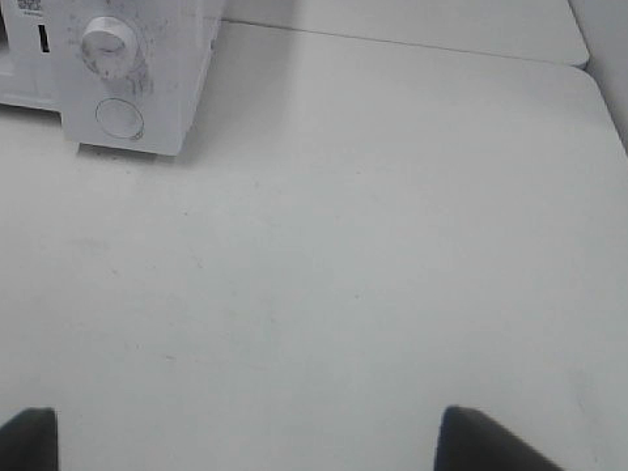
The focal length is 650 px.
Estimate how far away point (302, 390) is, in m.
0.41
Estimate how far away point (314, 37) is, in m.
0.68
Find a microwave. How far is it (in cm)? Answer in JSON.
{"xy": [117, 64], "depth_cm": 44.1}
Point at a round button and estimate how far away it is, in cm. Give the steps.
Pixel: (121, 119)
Endpoints: (95, 113), (143, 123)
Apparent size = √((143 − 95)² + (123 − 113)²) = 49 px
Real size ≈ 3.6 cm
Distance = focal length × real size ÷ apparent size = 650 × 3.6 ÷ 49 = 47.8 cm
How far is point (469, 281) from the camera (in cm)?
48.0
